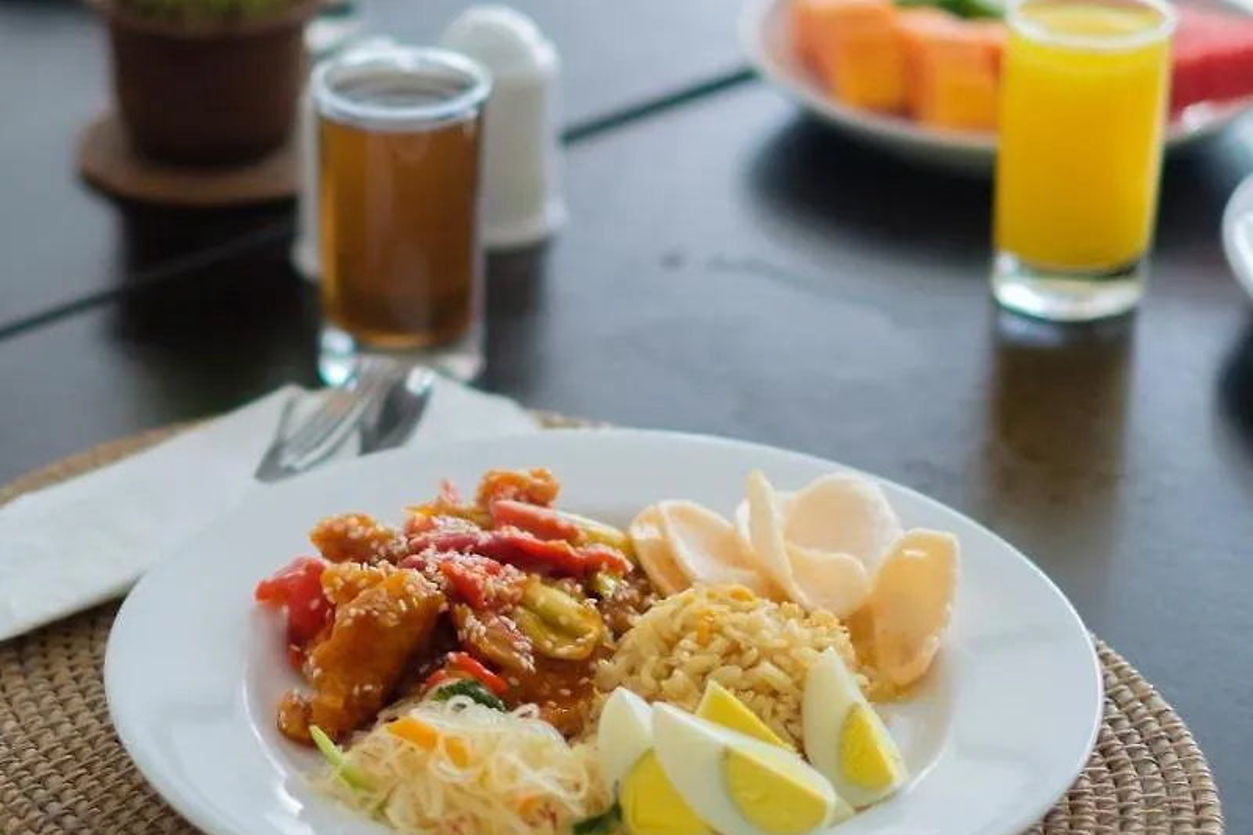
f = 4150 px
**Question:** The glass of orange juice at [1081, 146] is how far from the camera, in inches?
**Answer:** The camera is 53.6 in from the glass of orange juice at [1081, 146].

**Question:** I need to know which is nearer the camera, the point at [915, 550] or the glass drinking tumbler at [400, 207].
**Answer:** That would be the point at [915, 550].

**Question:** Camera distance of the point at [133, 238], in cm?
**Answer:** Somewhere near 146.2 cm.

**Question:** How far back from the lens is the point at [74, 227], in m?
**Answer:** Approximately 1.471 m.

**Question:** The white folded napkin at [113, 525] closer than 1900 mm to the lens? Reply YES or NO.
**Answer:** YES

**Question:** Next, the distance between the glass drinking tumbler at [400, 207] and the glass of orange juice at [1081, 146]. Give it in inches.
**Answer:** About 8.9 in apart.

